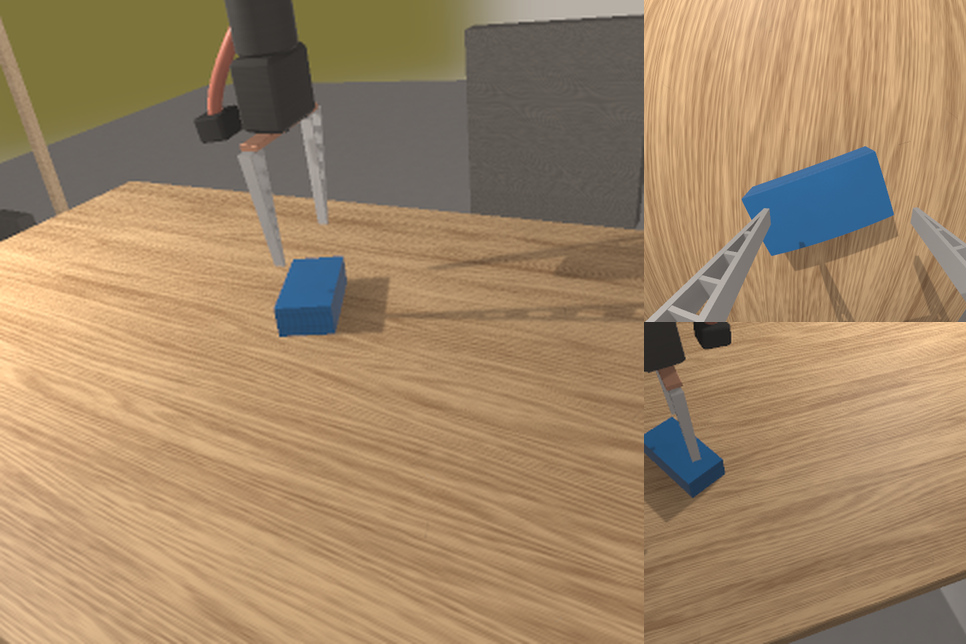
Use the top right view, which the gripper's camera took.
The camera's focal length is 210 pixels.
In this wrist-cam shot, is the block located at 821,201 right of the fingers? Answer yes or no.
No.
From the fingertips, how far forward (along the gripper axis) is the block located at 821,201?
Looks like 3.5 centimeters.
